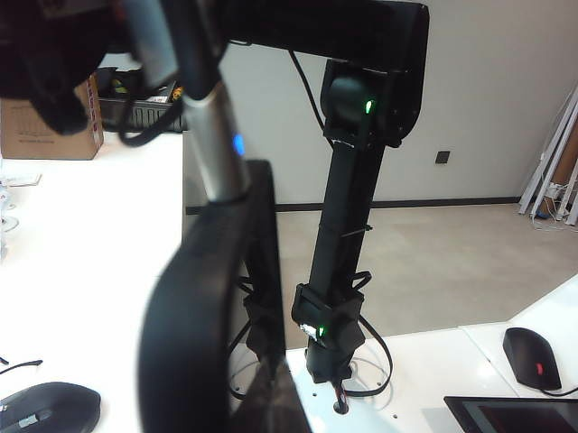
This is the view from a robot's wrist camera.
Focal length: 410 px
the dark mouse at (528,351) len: 10.0 cm
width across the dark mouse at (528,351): 6.3 cm
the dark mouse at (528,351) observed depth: 60.7 cm
